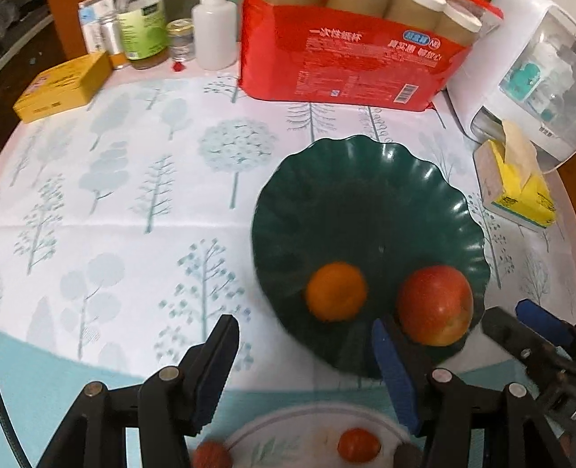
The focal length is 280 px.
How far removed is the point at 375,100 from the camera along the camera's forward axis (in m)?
0.34

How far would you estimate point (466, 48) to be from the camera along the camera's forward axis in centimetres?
22.8

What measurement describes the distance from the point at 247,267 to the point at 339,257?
0.08 m

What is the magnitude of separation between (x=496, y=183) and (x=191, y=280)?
37.5cm

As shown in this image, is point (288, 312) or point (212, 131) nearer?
point (288, 312)

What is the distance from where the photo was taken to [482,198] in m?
0.30

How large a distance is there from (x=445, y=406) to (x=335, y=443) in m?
0.18

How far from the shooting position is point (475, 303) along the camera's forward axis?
0.707ft

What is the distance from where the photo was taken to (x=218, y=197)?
0.26 meters

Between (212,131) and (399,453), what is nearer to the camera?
(399,453)

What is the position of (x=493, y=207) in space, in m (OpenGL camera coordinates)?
(0.272, 0.041, -0.289)

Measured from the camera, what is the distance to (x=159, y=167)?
0.27 meters

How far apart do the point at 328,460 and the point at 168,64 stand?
0.56 m

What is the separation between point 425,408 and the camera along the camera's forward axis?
60 mm

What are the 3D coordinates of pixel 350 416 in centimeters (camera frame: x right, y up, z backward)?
(5.1, -15.3, -19.0)

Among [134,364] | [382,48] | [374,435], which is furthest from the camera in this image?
[382,48]

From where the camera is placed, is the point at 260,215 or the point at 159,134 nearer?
the point at 260,215

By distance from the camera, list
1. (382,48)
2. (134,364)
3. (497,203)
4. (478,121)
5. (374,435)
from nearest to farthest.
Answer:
(374,435)
(134,364)
(382,48)
(497,203)
(478,121)

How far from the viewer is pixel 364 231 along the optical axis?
0.26m

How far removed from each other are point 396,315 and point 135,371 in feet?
0.78

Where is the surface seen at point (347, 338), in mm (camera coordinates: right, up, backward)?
(48, -85, -208)

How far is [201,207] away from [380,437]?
0.27 m

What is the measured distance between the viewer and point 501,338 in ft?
0.37
